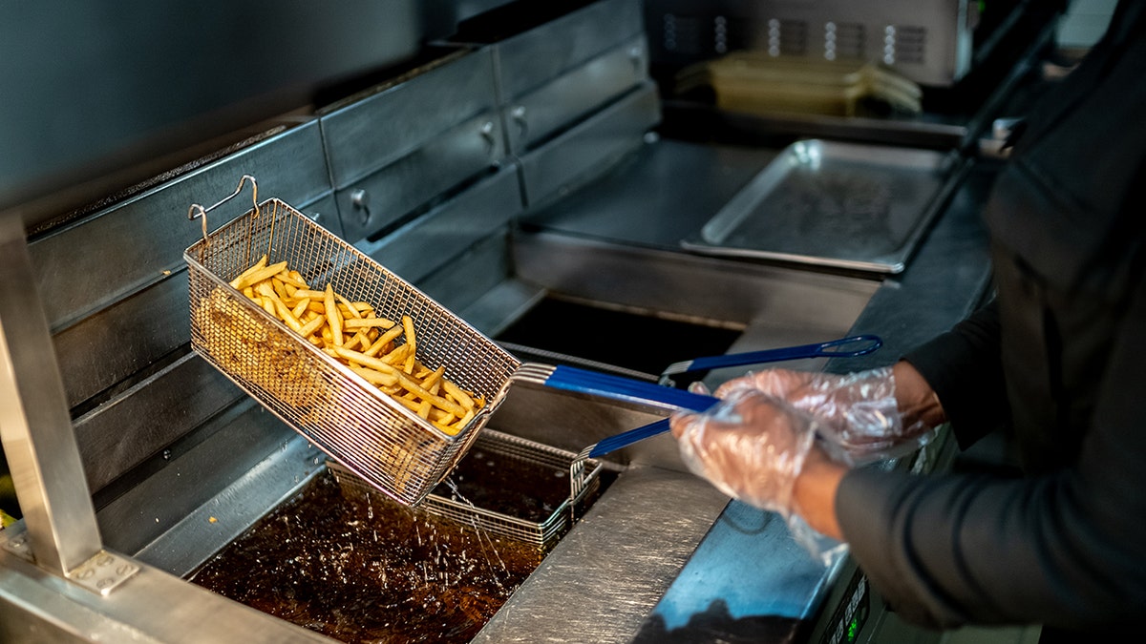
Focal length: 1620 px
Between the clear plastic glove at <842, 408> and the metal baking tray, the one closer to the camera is the clear plastic glove.
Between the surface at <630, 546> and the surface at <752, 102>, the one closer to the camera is the surface at <630, 546>.
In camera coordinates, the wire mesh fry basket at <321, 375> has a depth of 5ft.
